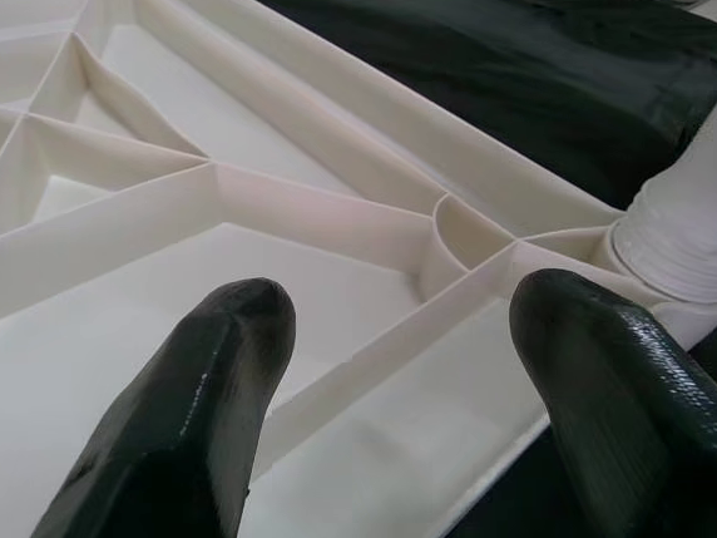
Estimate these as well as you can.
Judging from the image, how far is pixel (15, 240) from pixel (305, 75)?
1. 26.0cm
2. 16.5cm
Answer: 2.
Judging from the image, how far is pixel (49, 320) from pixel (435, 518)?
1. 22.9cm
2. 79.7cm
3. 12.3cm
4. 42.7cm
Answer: 3.
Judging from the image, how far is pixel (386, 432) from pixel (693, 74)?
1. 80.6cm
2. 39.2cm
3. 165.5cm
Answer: 2.
